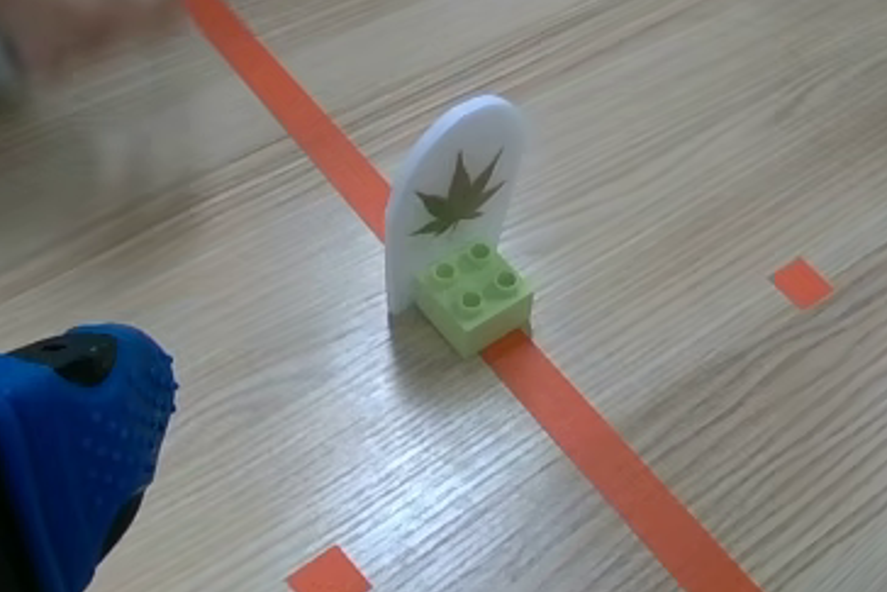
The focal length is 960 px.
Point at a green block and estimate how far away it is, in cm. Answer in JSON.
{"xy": [476, 298], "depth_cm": 35.1}
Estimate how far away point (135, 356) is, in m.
0.103
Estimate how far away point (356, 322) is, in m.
0.371
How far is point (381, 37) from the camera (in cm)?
47.5
